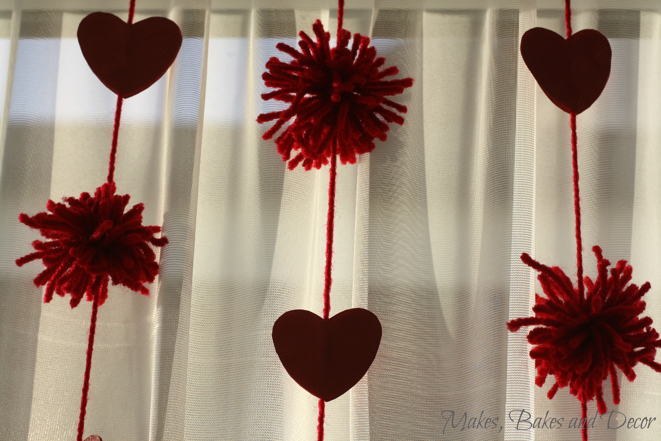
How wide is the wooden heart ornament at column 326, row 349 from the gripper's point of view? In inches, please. 2.2
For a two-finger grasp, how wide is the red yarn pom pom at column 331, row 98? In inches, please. 3.2
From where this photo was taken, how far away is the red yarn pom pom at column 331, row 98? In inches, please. 16.0
